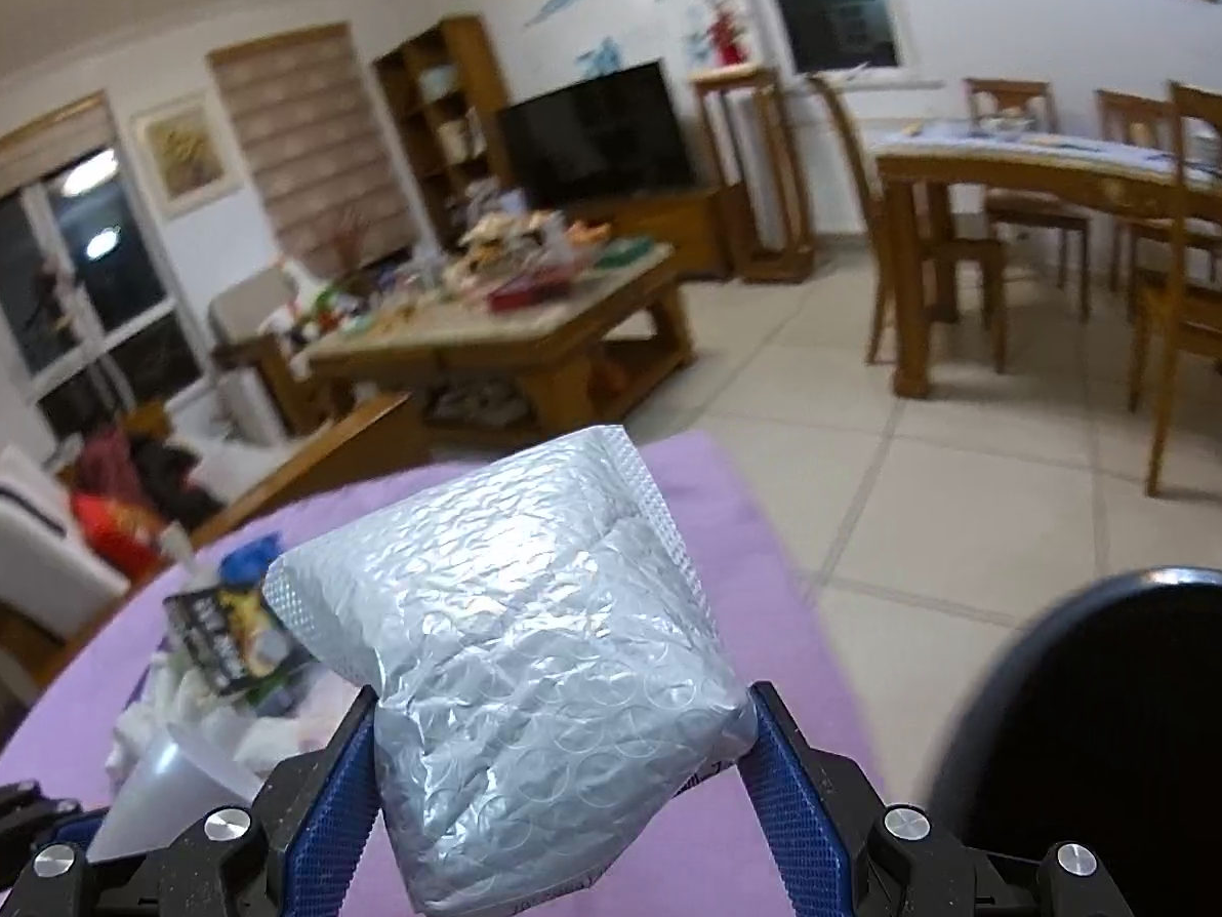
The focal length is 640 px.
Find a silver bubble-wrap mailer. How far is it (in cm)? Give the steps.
Position in the image: (524, 615)
Endpoints: (377, 743), (705, 600)
Size in pixels = sqrt((705 - 377)**2 + (743 - 600)**2) = 358 px
True size ~ 6.7 cm
Distance from the camera = focal length * true size / size in pixels = 640 * 6.7 / 358 = 12.0 cm
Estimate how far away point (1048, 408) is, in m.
1.457
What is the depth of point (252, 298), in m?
3.076
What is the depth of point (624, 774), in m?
0.096
